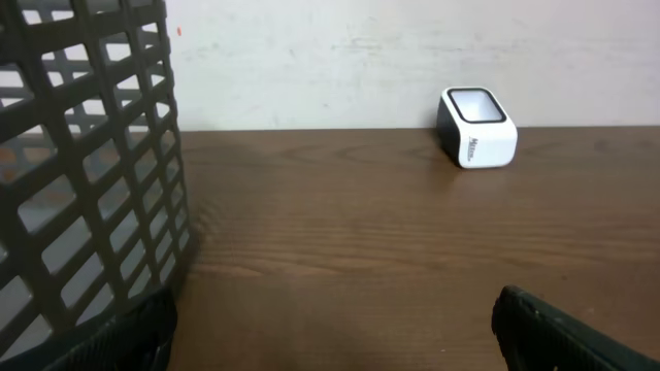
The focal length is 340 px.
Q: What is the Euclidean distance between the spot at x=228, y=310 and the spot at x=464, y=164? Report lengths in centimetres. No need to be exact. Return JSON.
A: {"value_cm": 37}
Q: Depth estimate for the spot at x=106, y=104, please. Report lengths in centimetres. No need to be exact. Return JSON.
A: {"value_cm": 16}
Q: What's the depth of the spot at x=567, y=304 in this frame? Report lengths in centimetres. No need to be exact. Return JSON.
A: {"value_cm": 29}
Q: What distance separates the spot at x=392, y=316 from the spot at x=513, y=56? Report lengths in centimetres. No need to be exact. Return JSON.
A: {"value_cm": 50}
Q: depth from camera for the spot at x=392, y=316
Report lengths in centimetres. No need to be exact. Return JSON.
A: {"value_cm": 28}
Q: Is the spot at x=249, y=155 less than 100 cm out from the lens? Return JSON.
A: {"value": true}
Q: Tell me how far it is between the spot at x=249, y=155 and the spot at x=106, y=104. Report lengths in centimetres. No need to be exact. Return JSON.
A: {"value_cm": 36}
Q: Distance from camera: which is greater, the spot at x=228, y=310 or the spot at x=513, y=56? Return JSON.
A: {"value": "spot at x=513, y=56"}
